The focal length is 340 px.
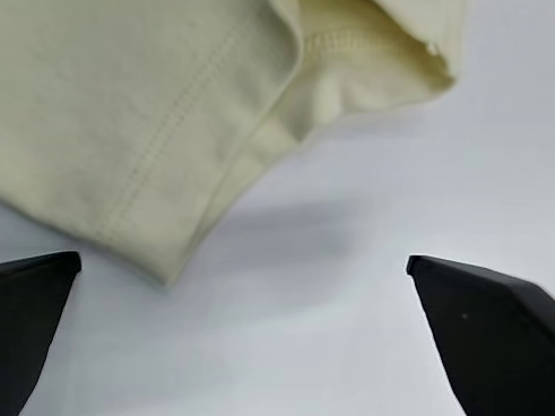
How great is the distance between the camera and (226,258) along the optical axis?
0.103 m

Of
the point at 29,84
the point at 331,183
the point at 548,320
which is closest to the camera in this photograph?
the point at 548,320

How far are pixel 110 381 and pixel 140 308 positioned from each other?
0.023 meters

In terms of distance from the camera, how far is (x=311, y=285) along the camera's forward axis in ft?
0.368

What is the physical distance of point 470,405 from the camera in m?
0.073

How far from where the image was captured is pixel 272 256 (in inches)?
4.27

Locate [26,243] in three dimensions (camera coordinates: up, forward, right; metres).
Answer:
(-0.010, 0.089, -0.069)

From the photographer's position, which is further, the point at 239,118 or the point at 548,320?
the point at 239,118

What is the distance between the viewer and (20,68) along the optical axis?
0.085m

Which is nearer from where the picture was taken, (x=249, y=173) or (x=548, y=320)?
(x=548, y=320)

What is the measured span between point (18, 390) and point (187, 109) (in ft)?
0.252

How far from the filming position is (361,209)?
0.386 ft

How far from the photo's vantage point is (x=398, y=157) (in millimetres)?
122

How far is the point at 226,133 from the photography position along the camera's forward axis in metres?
0.094

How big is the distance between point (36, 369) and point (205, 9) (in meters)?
0.096

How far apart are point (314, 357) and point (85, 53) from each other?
0.365 ft

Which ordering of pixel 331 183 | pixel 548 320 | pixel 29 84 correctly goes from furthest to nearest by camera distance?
pixel 331 183, pixel 29 84, pixel 548 320

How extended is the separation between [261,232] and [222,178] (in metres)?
0.022

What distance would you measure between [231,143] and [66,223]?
0.161ft

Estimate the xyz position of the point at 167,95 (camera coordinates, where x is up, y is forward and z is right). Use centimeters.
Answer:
(2.9, 9.1, -2.9)

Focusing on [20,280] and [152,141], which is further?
[152,141]

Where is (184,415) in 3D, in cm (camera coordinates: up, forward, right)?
(-6.4, 9.8, -2.8)

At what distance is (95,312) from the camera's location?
0.300 feet
